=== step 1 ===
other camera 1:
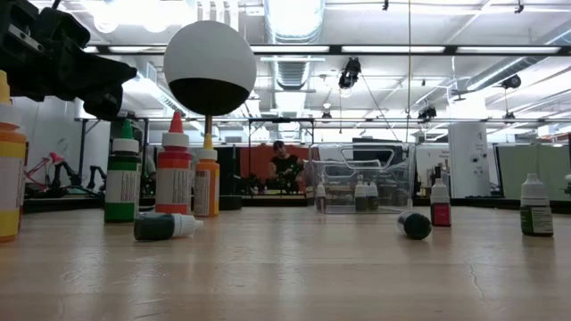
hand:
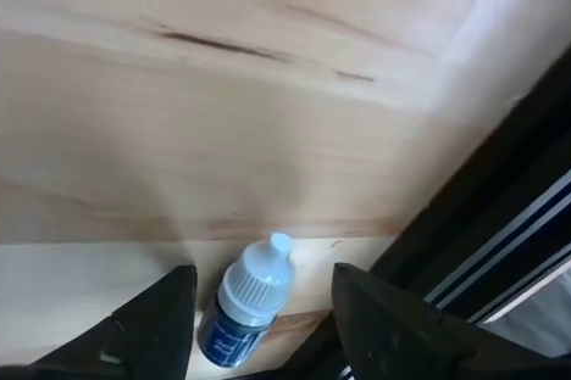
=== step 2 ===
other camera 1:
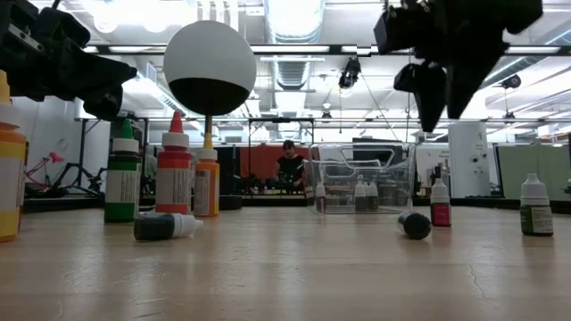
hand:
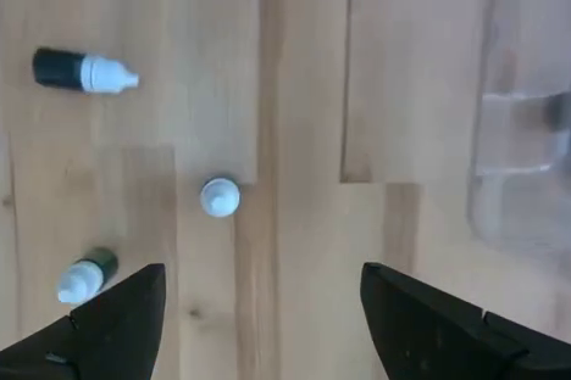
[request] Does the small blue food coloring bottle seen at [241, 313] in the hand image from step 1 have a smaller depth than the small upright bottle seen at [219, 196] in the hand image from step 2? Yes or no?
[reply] Yes
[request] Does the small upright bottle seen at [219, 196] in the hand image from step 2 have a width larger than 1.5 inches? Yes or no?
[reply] No
